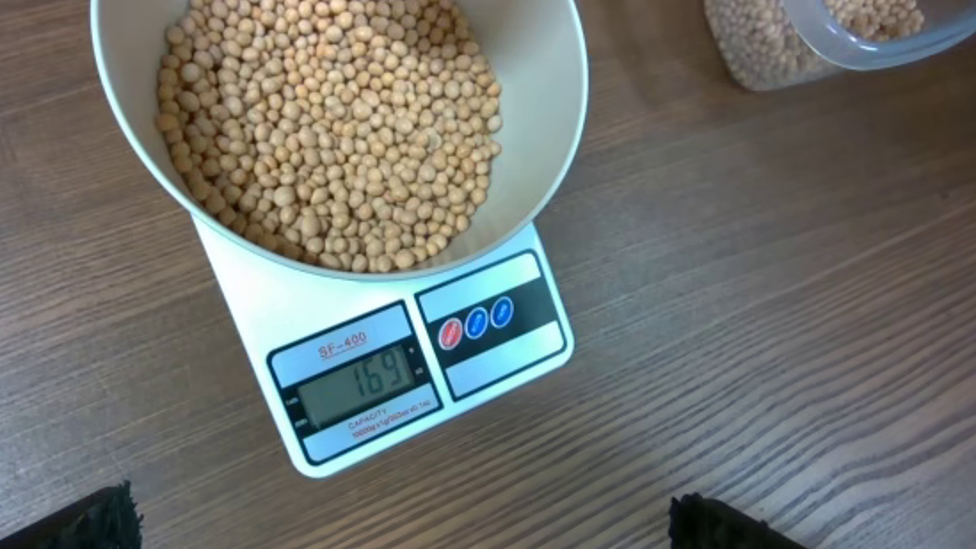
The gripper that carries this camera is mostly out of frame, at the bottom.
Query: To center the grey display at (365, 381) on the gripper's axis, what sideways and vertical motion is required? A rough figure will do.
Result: Move the gripper 1 inch to the left and 3 inches down.
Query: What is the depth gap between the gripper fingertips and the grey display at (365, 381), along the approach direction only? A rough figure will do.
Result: Roughly 6 inches ahead of the tips.
